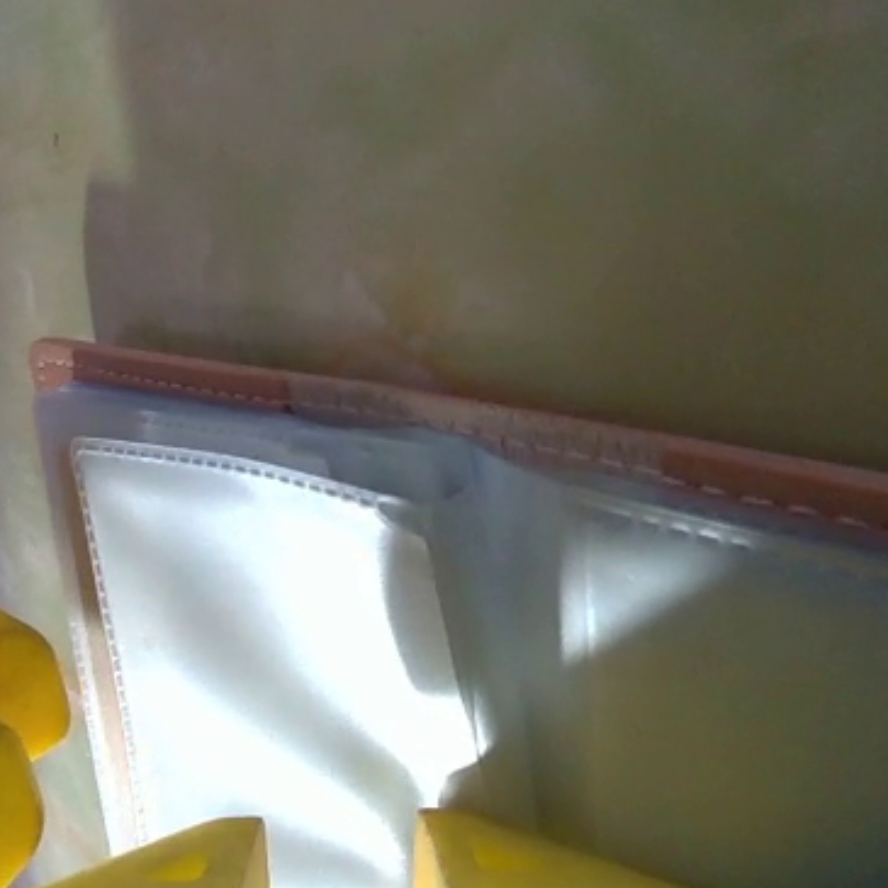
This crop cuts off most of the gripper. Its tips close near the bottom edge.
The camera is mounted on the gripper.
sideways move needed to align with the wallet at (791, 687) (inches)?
right: 1.2 inches
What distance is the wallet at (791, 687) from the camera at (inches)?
about 2.6 inches
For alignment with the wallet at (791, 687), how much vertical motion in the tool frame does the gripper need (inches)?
up: 1.3 inches
